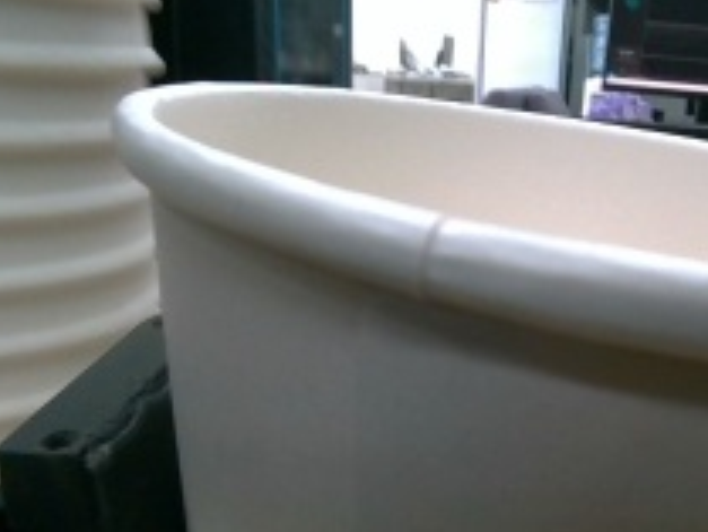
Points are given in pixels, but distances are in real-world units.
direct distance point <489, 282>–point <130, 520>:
4.2cm
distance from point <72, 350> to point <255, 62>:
149.2cm
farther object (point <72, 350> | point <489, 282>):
Point <72, 350>
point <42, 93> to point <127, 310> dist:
5.0cm
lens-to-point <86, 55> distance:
16.0cm
